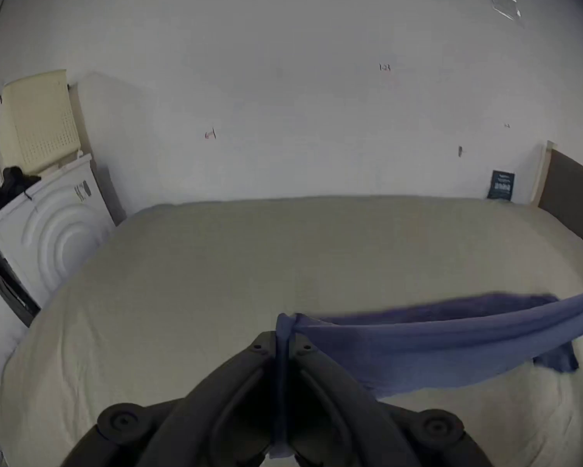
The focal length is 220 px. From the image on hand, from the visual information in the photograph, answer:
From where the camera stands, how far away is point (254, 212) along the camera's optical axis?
72.2 centimetres

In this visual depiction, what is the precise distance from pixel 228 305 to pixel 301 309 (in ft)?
0.448

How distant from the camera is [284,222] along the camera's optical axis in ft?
2.100

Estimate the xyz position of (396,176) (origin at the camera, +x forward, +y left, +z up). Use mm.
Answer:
(763, -401, 221)

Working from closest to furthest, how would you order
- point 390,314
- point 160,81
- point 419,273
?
1. point 390,314
2. point 419,273
3. point 160,81

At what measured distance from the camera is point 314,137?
72.1cm

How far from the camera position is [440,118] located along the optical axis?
618 millimetres

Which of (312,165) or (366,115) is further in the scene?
(312,165)

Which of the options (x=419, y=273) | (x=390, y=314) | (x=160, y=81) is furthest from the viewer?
(x=160, y=81)

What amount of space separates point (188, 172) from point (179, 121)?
216 mm

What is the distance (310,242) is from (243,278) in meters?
0.187

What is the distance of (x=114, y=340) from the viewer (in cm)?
30.8

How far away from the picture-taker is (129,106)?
662 mm

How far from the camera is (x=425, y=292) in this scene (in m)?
0.363

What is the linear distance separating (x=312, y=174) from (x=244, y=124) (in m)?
0.308

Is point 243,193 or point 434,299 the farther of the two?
point 243,193

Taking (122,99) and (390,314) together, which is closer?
(390,314)

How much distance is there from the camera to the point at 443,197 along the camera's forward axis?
0.718 m

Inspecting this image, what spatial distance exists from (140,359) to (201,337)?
12.5 centimetres

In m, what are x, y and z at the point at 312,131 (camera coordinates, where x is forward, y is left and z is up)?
(0.709, -0.073, 0.354)

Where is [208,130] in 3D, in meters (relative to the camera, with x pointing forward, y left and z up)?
(0.725, 0.303, 0.389)

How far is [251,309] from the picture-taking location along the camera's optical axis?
1.229ft

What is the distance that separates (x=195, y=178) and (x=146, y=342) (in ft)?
2.256
